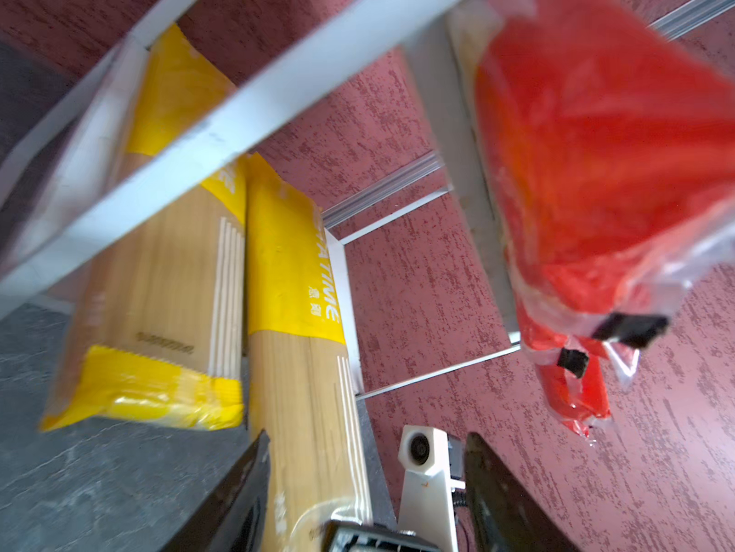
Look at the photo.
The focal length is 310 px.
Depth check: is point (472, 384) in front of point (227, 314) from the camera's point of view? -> no
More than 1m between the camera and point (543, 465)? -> no
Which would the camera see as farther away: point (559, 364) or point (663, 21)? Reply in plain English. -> Point (663, 21) sits farther back.
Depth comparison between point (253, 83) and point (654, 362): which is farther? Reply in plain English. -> Looks like point (654, 362).
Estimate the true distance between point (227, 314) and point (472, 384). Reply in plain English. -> Straight line: 0.605m.
